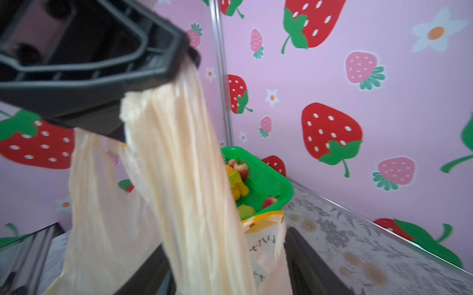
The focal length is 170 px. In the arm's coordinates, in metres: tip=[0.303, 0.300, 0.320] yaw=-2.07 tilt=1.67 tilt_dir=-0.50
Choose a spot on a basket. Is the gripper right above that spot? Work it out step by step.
Basket: at (271, 176)
Spot straight below the gripper: below the image
Error right in the image ~ 0.107 m
Error up in the image ~ 0.383 m
Image right, in the arm's axes = (cos(yaw), sin(yaw)) = (cos(-2.07), sin(-2.07)) = (-0.479, -0.878)
Image up, in the arm's axes = (-sin(yaw), cos(yaw)) = (0.878, -0.479)
Move = error right * image right + error up * image up = 0.107 * (-0.479, -0.878) + 0.383 * (0.878, -0.479) = (0.285, -0.277) m
Goal = tip + move = (0.303, 0.300) + (0.285, -0.277) = (0.588, 0.023) m
Length of the move = sqrt(0.285**2 + (-0.277)**2) = 0.397 m
Lined up (within 0.02 m)? 0.397 >= 0.02, so no
